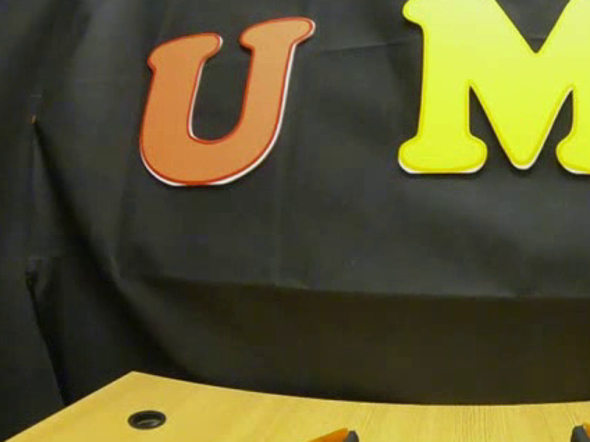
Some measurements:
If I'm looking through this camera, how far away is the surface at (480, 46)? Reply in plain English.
Maybe 47.4 centimeters.

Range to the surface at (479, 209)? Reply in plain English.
It's 47.3 centimeters away.

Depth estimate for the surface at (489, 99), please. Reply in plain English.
I'd estimate 47.0 centimeters.

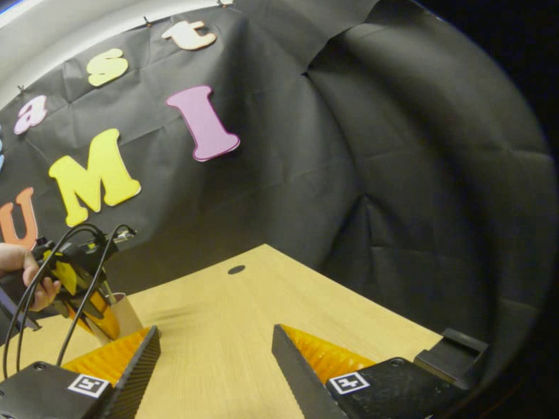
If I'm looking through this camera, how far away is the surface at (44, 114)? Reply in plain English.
Maybe 54.9 centimeters.

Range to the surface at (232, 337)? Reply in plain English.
It's 30.3 centimeters away.

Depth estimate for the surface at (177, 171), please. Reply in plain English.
I'd estimate 68.0 centimeters.

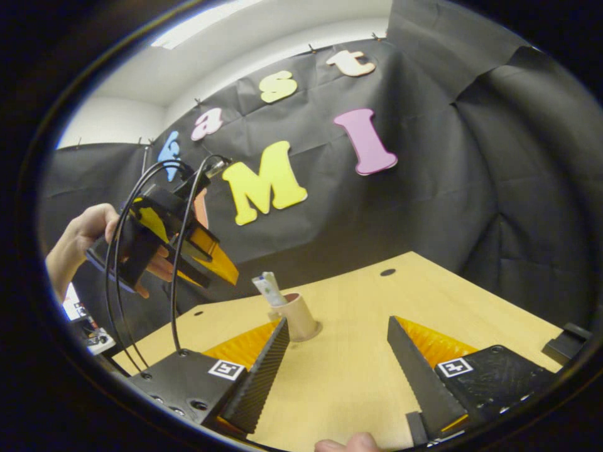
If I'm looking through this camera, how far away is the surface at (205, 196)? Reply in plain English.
Maybe 95.6 centimeters.

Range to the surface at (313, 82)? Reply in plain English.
It's 79.8 centimeters away.

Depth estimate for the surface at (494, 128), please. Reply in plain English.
I'd estimate 38.0 centimeters.

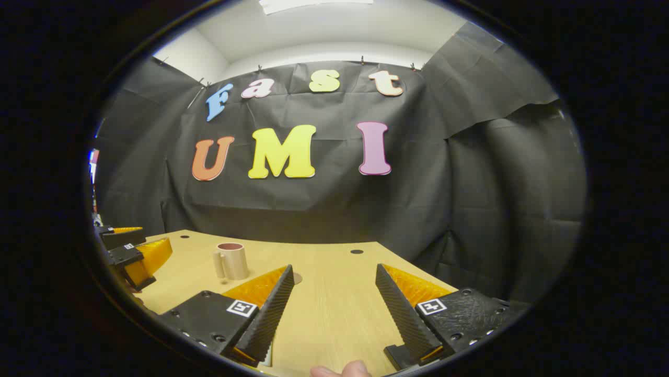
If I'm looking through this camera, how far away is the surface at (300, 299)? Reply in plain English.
Maybe 29.0 centimeters.

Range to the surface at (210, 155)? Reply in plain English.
It's 80.4 centimeters away.

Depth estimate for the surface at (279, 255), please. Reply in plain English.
I'd estimate 57.5 centimeters.

